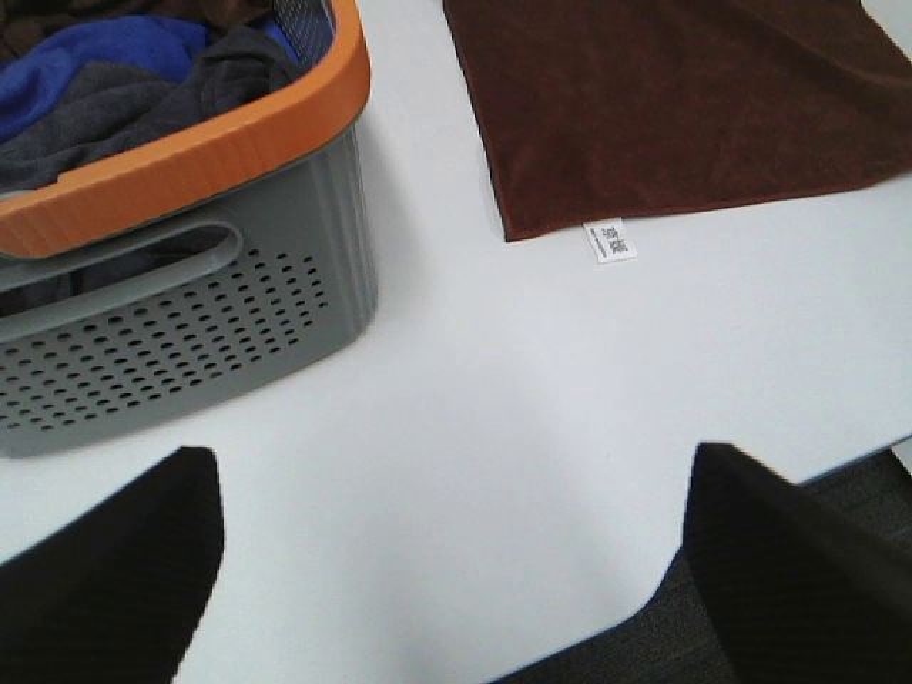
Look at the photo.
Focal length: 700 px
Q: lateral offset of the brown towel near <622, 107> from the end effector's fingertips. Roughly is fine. Roughly 5 in to the right.
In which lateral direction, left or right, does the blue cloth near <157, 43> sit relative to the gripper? Left for the blue cloth near <157, 43>.
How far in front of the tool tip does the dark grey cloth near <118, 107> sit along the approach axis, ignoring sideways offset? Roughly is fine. Roughly 13 in ahead of the tips.
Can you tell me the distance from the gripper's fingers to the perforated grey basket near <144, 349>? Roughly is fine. About 10 in straight-line.
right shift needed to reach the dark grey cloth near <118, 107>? No.
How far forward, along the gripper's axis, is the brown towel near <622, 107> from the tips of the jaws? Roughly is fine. 17 in forward.
